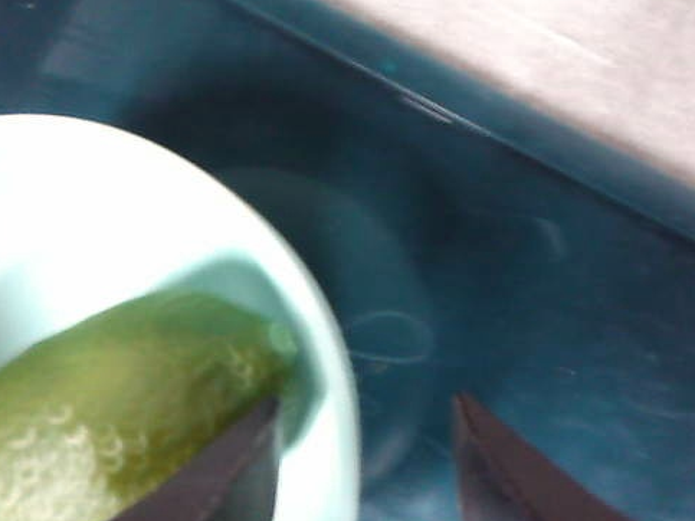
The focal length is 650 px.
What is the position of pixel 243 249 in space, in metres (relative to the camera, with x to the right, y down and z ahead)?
(-0.022, -0.002, 0.136)

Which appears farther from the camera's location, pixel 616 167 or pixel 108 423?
pixel 616 167

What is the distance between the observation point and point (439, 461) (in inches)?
6.13

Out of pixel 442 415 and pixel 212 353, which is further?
pixel 442 415

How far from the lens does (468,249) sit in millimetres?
152

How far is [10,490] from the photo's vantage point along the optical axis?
11.4 centimetres

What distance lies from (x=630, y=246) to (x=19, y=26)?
0.535 ft

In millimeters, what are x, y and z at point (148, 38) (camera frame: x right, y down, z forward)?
(-50, -56, 166)

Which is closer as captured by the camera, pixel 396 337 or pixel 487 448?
pixel 487 448

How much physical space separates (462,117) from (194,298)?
0.238 feet

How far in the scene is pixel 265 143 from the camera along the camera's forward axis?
0.16m

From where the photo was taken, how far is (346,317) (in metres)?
0.16

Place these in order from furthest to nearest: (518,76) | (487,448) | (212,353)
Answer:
(518,76)
(212,353)
(487,448)

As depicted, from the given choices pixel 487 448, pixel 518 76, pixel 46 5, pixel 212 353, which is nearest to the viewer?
pixel 487 448

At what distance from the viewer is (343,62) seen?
0.510 feet

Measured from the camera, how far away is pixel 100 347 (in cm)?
12.2

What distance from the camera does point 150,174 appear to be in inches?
4.95

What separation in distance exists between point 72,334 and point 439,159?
3.44 inches

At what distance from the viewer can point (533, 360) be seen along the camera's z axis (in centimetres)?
15.0

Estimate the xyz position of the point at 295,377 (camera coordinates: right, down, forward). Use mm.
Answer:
(-11, 24, 133)

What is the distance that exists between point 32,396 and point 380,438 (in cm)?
7.9

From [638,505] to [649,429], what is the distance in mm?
18
